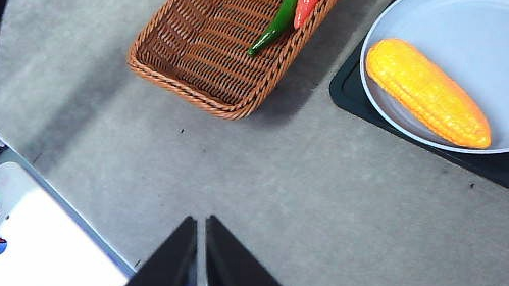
Query: Which side should I shove the plate at (466,9) from, right or left, so it slides out of the frame across the more distant side edge? Return JSON.
Result: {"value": "right"}
Query: Which way, left or right, should the corn be pushed, as seen from the camera, to bring it to the middle of the picture? Return JSON.
Result: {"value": "left"}
Query: To slide the corn toward the centre of the photo, which side of it should you push on, right or left? Return JSON.
Result: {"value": "right"}
